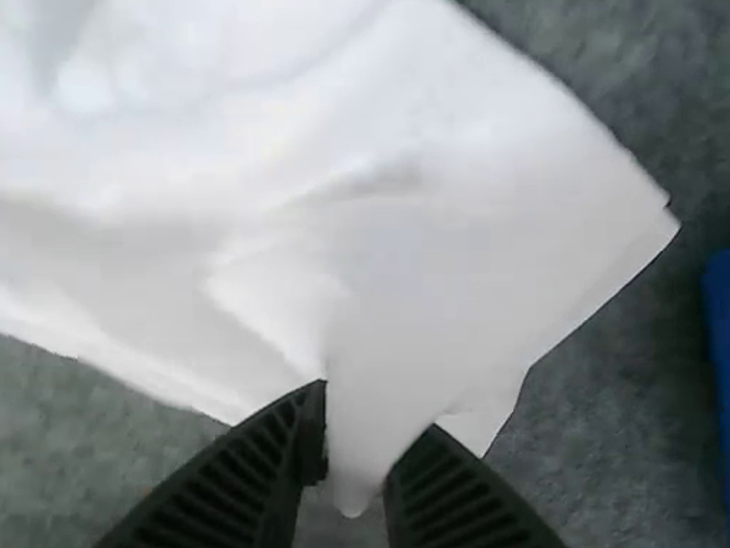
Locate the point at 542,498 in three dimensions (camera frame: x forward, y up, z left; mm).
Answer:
(206, -73, -58)

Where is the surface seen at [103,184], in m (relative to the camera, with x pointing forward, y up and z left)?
(0.177, 0.024, 0.070)

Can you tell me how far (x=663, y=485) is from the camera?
208 millimetres

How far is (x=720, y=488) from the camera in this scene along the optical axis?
0.210 meters

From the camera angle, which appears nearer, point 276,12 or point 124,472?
point 276,12

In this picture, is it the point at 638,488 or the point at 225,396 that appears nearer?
the point at 225,396

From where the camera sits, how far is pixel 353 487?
0.388 feet

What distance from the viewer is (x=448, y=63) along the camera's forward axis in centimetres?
16.8

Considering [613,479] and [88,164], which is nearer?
[88,164]

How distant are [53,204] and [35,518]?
0.319 feet

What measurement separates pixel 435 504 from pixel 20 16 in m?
0.159

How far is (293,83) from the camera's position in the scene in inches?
6.63

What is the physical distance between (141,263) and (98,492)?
3.03 inches

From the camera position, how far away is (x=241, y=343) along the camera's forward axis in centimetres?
17.7

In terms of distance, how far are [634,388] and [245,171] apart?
0.444ft

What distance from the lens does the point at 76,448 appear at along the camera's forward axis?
0.643 ft

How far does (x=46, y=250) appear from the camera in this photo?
0.598 ft

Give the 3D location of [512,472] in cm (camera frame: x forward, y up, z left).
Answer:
(20.4, -6.4, -4.7)

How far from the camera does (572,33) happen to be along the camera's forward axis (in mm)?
178

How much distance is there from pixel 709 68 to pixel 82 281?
185mm
